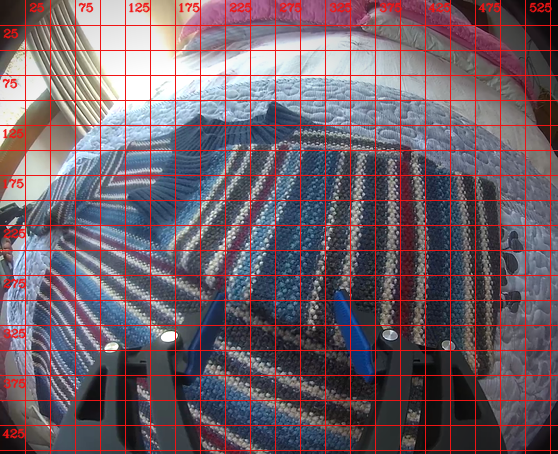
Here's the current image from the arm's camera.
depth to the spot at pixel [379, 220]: 137mm
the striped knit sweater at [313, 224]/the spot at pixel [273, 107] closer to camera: The striped knit sweater at [313, 224]
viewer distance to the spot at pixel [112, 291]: 162mm
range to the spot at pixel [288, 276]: 132mm
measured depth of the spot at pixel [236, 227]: 160mm
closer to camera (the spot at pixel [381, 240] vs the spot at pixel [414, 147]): The spot at pixel [381, 240]
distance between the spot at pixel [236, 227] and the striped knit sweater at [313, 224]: 58mm
